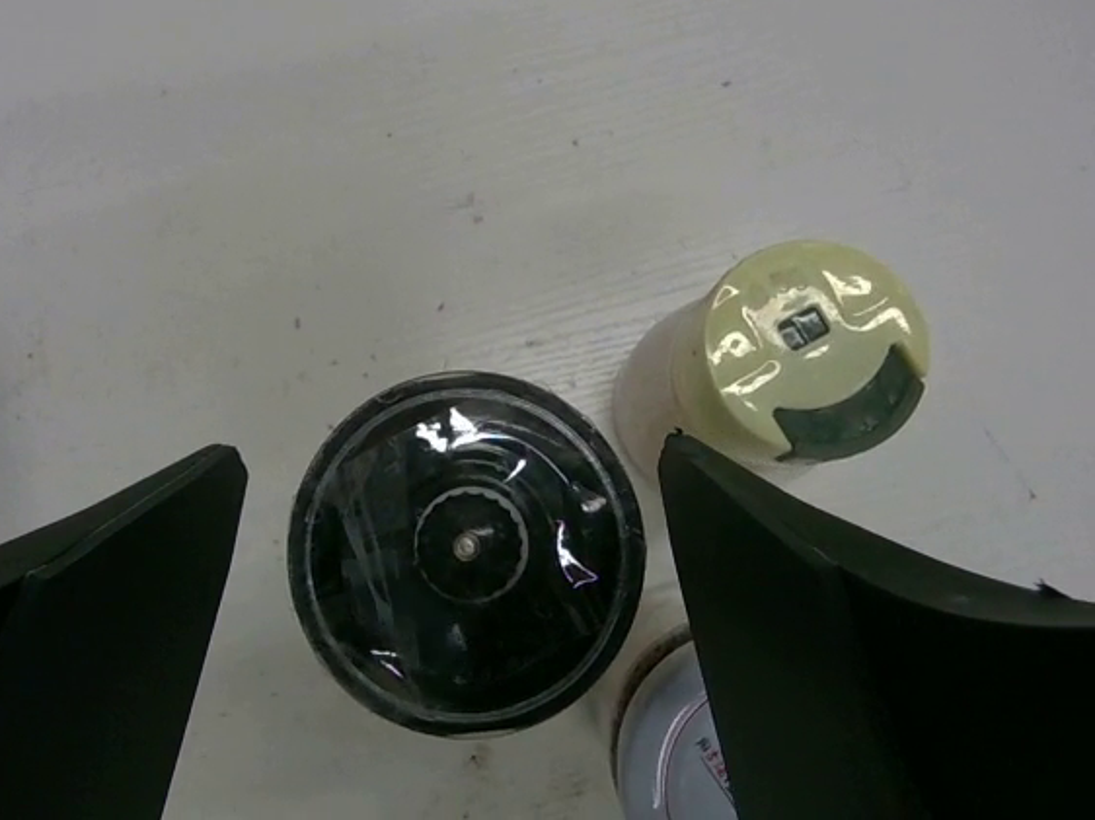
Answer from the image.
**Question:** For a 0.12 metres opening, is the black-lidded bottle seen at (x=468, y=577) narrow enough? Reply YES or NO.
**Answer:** YES

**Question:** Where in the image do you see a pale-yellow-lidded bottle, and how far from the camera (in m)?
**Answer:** (x=803, y=353), 0.159 metres

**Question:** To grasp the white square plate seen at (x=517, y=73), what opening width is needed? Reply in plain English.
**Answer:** The camera can't see the white square plate from here.

